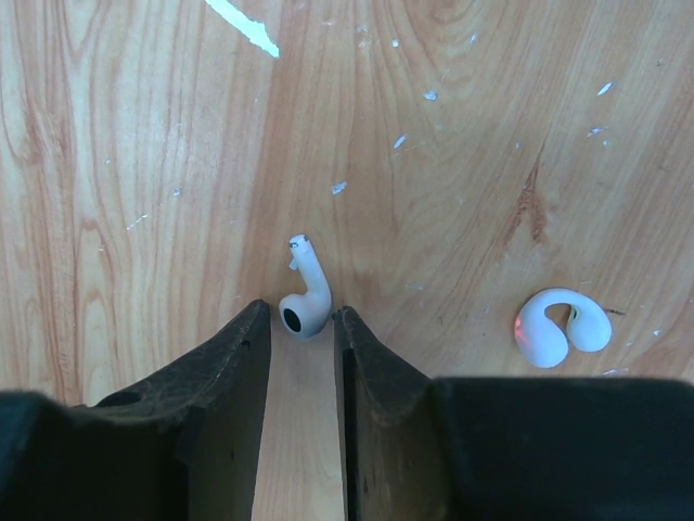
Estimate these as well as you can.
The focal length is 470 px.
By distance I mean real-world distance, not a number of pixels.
- Euclidean point column 613, row 199–point column 89, row 59: 15 centimeters
- straight-line distance point column 232, row 88 to point column 260, row 422: 9 centimeters
- point column 24, row 372 distance from viewpoint: 16 centimeters
- point column 49, row 265 distance to camera: 14 centimeters
